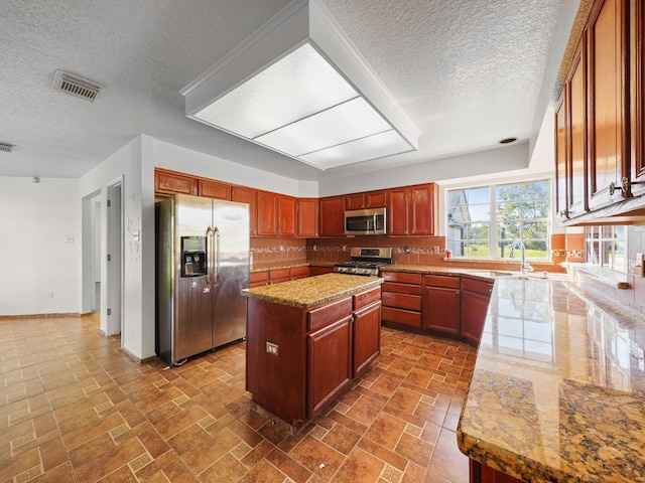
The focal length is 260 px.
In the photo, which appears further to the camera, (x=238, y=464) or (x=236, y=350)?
(x=236, y=350)

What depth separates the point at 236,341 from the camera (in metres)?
3.46

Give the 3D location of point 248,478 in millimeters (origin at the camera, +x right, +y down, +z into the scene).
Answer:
(-421, 1350, 1480)

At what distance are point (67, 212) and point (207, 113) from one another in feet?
15.7

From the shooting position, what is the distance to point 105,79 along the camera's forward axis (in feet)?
6.60

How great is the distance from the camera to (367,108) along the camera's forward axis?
202cm

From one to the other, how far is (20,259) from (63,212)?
103 cm

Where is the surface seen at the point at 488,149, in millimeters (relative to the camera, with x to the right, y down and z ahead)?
(2282, -1269, 3582)

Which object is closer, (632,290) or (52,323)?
(632,290)

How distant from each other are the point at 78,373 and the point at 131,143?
8.63ft

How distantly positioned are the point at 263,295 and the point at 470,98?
2452 mm

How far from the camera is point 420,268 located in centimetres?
390

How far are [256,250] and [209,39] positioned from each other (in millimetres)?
3472

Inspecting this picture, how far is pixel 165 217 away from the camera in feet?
9.67

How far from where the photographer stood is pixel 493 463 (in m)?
0.53

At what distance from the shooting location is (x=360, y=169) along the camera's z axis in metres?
4.57

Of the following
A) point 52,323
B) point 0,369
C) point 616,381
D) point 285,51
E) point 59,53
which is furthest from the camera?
point 52,323

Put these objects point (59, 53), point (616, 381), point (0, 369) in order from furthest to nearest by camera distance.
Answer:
point (0, 369) > point (59, 53) > point (616, 381)

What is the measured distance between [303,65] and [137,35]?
1.04 meters

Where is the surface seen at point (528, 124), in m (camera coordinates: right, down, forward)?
(2.21, -1.26, 2.79)

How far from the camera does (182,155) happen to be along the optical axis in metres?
3.40

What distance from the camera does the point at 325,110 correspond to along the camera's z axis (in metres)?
2.03

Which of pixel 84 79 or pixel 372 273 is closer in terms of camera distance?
pixel 84 79
